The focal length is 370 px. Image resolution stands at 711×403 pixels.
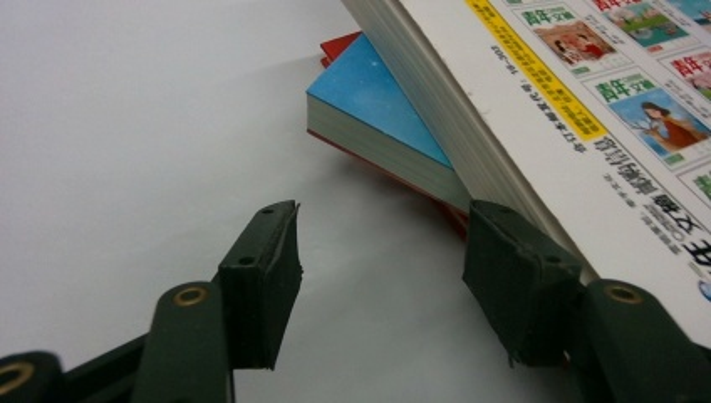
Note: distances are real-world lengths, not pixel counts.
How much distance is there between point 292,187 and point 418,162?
2.46 inches

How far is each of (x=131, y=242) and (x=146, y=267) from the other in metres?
0.013

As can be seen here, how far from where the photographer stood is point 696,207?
0.336ft

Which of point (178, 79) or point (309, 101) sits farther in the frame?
point (178, 79)

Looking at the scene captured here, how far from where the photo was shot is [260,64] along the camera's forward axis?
0.191 m

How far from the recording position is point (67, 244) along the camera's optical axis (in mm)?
137

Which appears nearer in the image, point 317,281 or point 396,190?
point 317,281

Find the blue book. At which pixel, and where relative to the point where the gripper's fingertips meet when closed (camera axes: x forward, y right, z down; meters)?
(369,101), offset (0.007, -0.005, -0.041)

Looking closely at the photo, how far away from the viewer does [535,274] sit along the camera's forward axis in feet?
0.222

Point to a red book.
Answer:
[339, 46]

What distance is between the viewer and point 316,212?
0.152 meters

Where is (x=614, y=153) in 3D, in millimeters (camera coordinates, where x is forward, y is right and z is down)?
(107, 77, -14)

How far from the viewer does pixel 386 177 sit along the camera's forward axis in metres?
0.164

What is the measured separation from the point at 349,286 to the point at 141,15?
0.622 feet

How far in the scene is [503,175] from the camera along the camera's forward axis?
0.091m

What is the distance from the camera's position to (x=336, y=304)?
135 mm

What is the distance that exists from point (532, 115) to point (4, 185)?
19.9cm

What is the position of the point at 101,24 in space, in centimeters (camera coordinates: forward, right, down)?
(19.5, -13.7, -9.6)

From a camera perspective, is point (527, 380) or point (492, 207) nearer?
point (492, 207)
